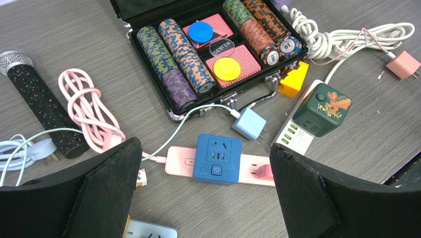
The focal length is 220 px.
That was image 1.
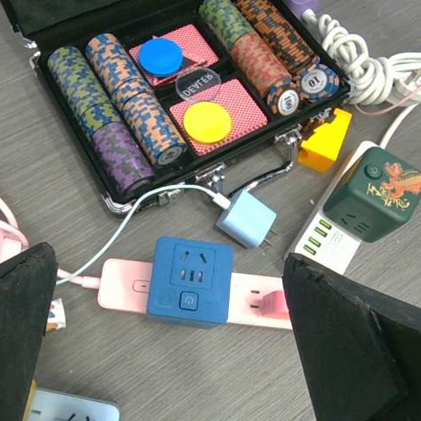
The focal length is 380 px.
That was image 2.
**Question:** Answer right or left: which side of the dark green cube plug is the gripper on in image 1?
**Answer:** Left.

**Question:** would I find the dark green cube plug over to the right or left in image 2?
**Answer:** Right.

